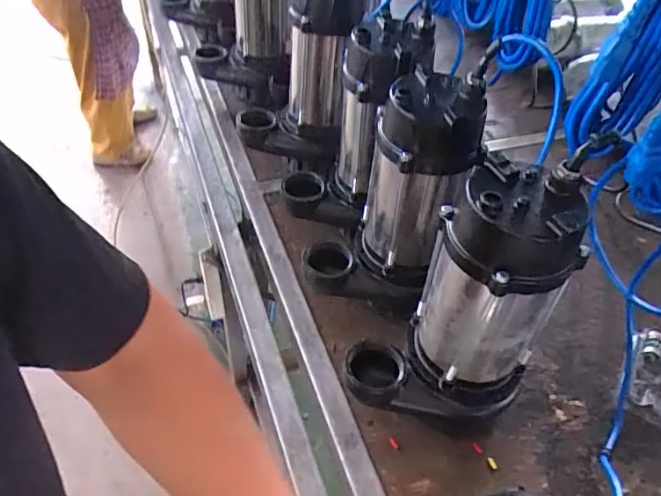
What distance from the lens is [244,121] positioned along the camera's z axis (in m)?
1.015

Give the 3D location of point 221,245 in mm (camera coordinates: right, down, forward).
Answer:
(-197, -4, 943)

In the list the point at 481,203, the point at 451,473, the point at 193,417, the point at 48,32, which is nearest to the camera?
the point at 193,417

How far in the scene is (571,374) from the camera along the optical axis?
30.19 inches

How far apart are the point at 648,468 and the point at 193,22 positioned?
140.6 centimetres

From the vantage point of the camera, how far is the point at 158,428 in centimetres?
38.4

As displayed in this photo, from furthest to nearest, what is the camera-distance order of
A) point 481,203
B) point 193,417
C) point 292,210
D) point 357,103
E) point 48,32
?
1. point 48,32
2. point 292,210
3. point 357,103
4. point 481,203
5. point 193,417

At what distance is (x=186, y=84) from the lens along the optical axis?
4.340ft

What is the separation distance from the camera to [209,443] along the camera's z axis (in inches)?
15.10

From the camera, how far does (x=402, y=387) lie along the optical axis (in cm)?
62.9

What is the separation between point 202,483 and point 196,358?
9.2 cm

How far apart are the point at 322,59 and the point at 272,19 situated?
0.778 feet

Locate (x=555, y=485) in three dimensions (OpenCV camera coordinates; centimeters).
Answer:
(27.6, 29.1, 64.6)

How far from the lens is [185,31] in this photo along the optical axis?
1467 mm

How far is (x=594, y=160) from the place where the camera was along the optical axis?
1.542ft

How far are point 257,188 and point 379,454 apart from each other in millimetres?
542

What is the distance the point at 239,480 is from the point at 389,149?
392 millimetres

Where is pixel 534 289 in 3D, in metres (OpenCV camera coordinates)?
(0.189, 0.039, 0.484)

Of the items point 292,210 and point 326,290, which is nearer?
point 326,290

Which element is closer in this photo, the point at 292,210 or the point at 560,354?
the point at 560,354

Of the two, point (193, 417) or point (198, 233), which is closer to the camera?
point (193, 417)

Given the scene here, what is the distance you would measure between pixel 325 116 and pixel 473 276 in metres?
0.619

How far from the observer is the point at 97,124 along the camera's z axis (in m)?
2.265
